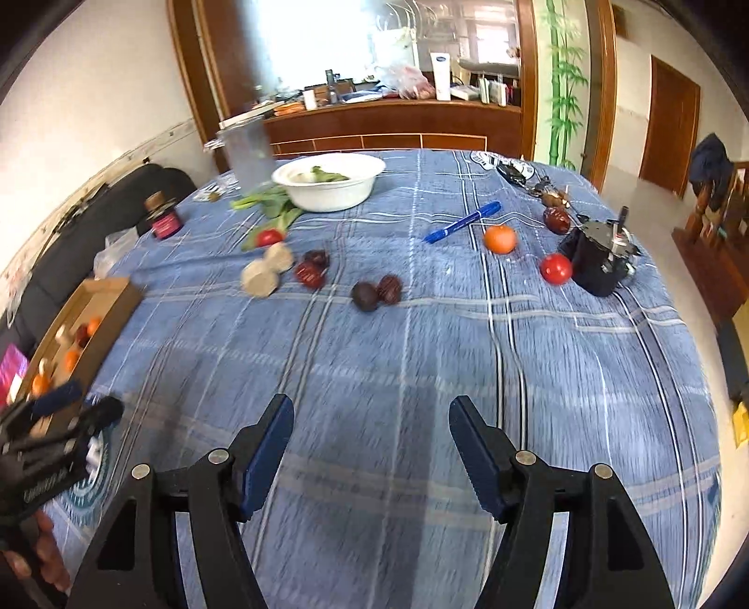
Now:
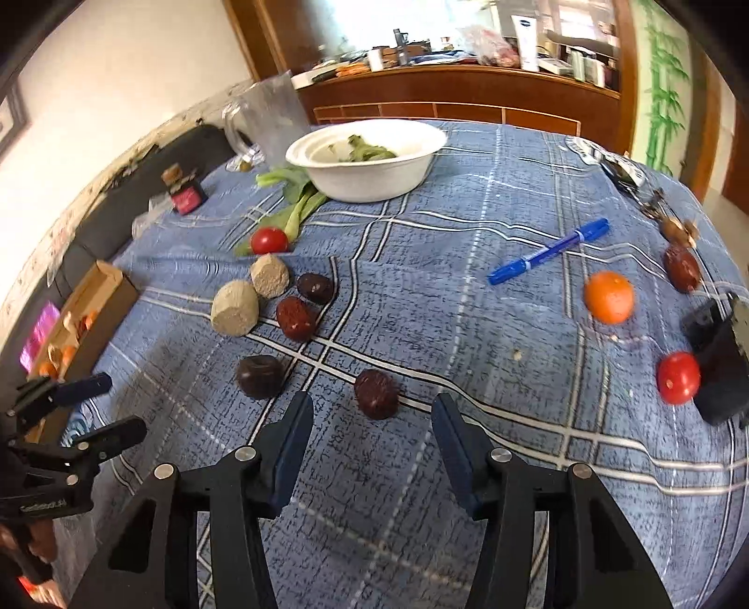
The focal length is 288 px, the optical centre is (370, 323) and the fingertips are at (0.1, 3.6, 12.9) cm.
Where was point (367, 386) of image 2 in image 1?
[365, 288]
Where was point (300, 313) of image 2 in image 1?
[314, 270]
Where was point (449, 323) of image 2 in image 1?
[406, 262]
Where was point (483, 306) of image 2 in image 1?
[423, 249]
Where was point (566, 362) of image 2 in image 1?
[477, 270]
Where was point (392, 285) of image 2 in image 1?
[367, 250]
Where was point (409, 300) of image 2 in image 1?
[379, 256]
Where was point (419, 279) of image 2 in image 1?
[384, 243]
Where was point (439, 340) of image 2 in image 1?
[401, 273]
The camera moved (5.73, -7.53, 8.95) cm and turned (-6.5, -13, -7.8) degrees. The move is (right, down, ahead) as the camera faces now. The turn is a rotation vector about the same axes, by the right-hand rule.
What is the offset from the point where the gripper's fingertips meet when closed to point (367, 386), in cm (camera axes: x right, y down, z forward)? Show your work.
Match in image 1: (365, 288)
Lens distortion: small
Corrected for the turn = (365, 288) rotated by (6.5, 13, 7.8) degrees = (439, 257)
Parallax in y = 257 - 386 = -129 px
Pixels from centre = 257 - 323 = -66 px
Depth = (focal length · move down - pixels from centre · move ahead) / parallax = (288 · (-7.53) - (-66) · 8.95) / (-129) = (-2168.64 - (-590.7)) / (-129) = -1577.94 / (-129) = 12.2 cm
Right of the camera = (x - centre x) · depth / focal length = (367 - 370) · 12.2 / 288 = -0.1 cm
Down from the camera = (y - centre y) · depth / focal length = (386 - 323) · 12.2 / 288 = 2.7 cm
Offset = (right, down, depth) - fingertips = (-0.1, 2.7, 12.2) - (0.1, 3.6, 12.9) = (-0.2, -0.9, -0.7) cm
Between the fingers? maybe
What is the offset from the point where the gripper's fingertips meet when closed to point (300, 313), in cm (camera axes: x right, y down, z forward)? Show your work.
Match in image 1: (314, 270)
Lens distortion: small
Corrected for the turn = (314, 270) rotated by (6.5, 13, 7.8) degrees = (389, 234)
Parallax in x = 389 - 300 = 89 px
Pixels from centre = 389 - 370 = 19 px
Depth = (focal length · move right - pixels from centre · move ahead) / parallax = (288 · 5.73 - 19 · 8.95) / 89 = (1650.24 - 170.05) / 89 = 1480.19 / 89 = 16.6 cm
Right of the camera = (x - centre x) · depth / focal length = (300 - 370) · 16.6 / 288 = -4.0 cm
Down from the camera = (y - centre y) · depth / focal length = (313 - 323) · 16.6 / 288 = -0.6 cm
Offset = (right, down, depth) - fingertips = (-4.0, -0.6, 16.6) - (0.1, 3.6, 12.9) = (-4.1, -4.2, 3.7) cm
Between the fingers? no
